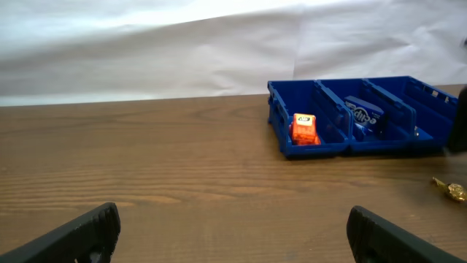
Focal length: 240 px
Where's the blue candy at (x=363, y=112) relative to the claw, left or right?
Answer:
Right for the blue candy at (x=363, y=112).
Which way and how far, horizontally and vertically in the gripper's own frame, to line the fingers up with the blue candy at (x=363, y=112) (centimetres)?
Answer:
The gripper should go 22 centimetres to the right and 8 centimetres down.
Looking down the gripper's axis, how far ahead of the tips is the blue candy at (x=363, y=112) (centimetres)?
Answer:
Looks like 34 centimetres.
